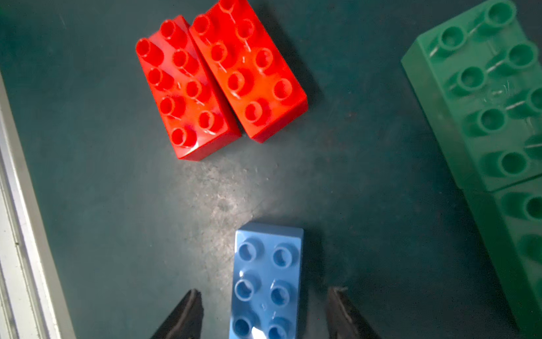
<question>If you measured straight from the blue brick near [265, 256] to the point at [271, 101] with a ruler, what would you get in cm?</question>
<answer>About 7 centimeters.</answer>
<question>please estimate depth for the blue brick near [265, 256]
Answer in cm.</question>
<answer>That's 10 centimeters.</answer>
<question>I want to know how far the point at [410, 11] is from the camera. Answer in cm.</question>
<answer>About 12 centimeters.</answer>
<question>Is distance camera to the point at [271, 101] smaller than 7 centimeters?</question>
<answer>No</answer>
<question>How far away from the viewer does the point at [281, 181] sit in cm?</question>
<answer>Looks like 13 centimeters.</answer>
